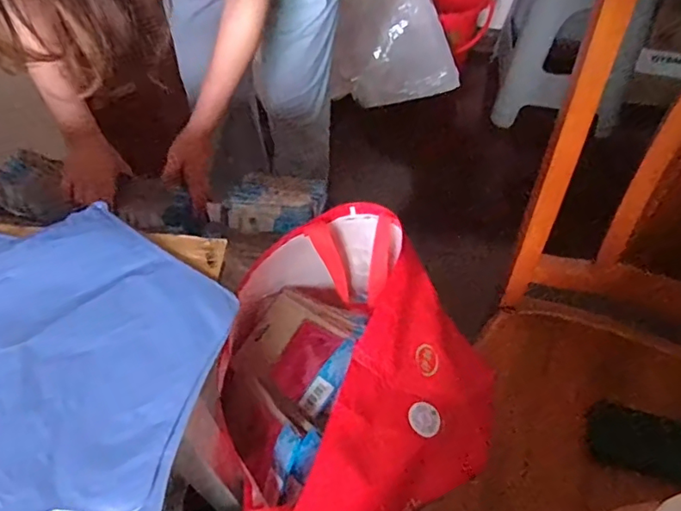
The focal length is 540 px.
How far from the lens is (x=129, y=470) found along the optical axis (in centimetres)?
34.9

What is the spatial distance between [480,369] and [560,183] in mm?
267

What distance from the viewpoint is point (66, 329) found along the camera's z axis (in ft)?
1.329

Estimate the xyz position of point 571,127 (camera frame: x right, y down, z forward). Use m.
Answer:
(0.257, -0.142, 0.588)

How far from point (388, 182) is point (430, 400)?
1117 mm

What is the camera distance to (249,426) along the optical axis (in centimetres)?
67.0

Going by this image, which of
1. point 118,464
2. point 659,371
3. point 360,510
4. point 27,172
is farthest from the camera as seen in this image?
point 27,172

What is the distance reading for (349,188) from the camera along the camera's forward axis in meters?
1.724

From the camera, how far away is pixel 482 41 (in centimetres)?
166.6

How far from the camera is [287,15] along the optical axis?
924 millimetres

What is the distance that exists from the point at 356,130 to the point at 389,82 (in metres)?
0.174

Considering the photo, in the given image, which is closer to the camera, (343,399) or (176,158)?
(343,399)

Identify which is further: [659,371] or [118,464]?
[659,371]

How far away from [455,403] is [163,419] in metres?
0.406

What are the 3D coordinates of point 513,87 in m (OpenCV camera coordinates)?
(0.540, -0.524, 1.655)

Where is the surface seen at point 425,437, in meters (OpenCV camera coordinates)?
(0.098, 0.209, 0.619)

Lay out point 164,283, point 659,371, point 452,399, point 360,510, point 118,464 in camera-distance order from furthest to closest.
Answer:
1. point 659,371
2. point 452,399
3. point 360,510
4. point 164,283
5. point 118,464

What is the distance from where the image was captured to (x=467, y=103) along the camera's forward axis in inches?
70.64

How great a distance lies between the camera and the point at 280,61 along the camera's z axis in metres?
0.975

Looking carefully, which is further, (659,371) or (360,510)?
(659,371)

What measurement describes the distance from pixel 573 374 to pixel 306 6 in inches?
28.57

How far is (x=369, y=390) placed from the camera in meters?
0.598

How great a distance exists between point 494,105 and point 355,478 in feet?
4.789
